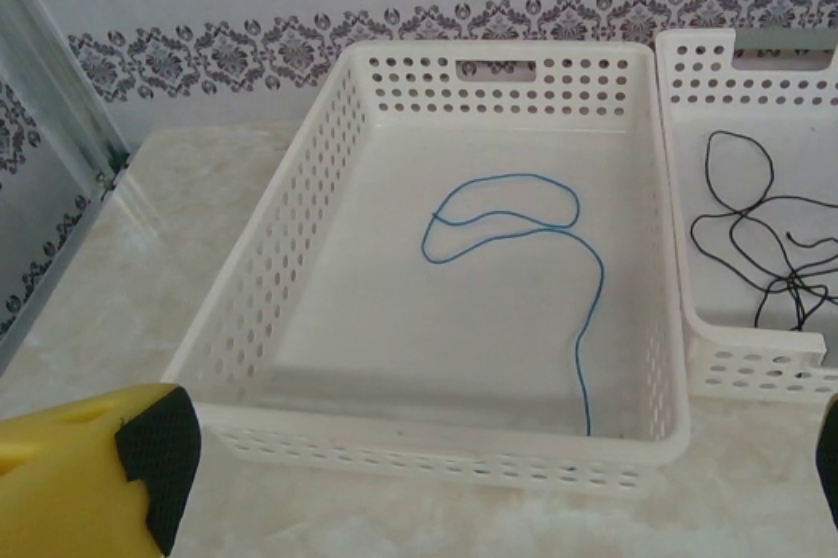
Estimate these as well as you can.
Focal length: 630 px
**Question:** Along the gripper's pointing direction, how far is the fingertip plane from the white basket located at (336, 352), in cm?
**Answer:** Projected onto the approach axis, the distance from the fingertips to the white basket located at (336, 352) comes to 25.1 cm.

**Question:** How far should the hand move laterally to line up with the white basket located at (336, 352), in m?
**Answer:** Relative to the jaws, the side-to-side position of the white basket located at (336, 352) is 0.110 m to the left.

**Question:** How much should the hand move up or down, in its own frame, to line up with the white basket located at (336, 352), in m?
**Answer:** The up/down move of the end effector in its own frame that lines it up with the white basket located at (336, 352) is 0.202 m down.

